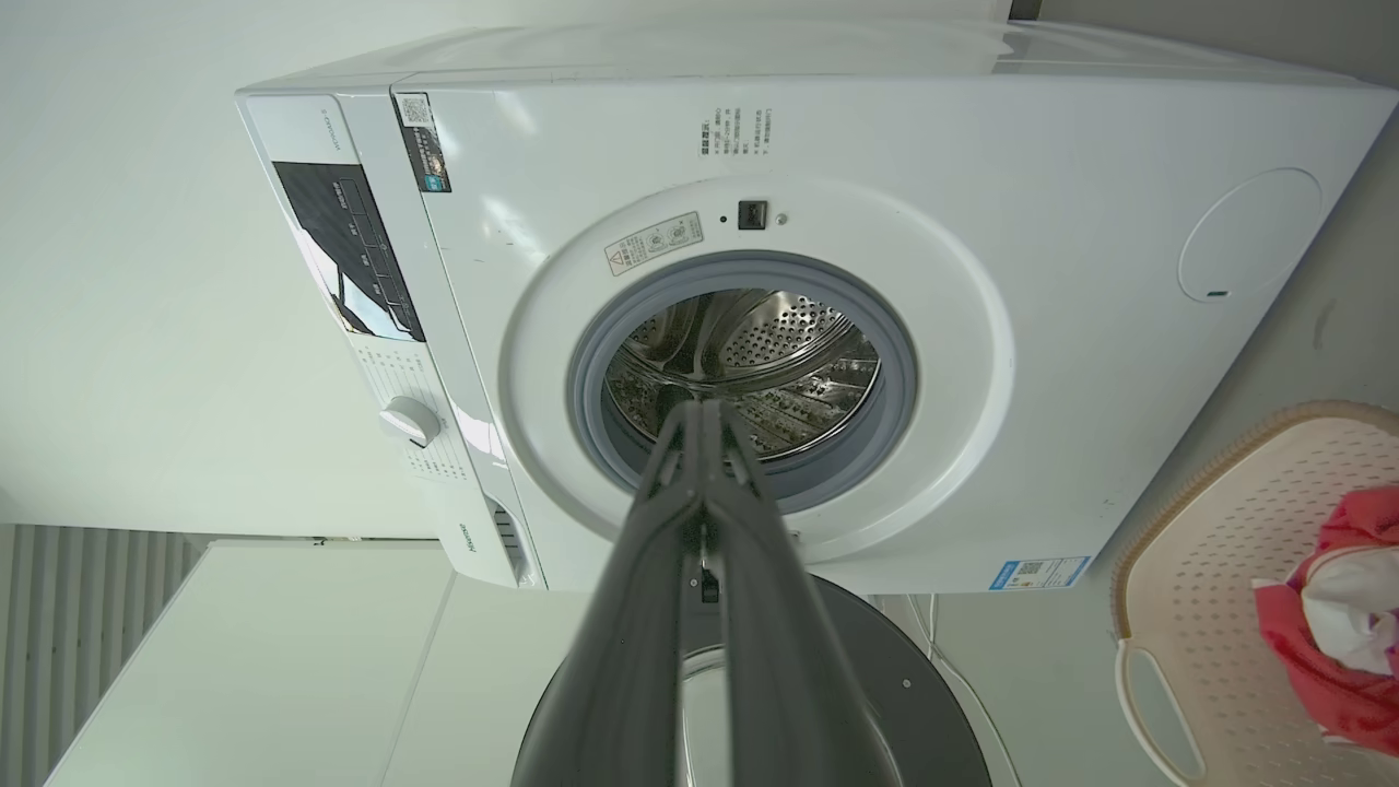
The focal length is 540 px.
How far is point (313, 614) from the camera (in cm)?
134.6
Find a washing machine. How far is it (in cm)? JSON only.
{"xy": [925, 233], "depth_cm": 42.1}
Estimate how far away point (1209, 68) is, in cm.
36.9
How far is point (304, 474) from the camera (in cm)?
144.5
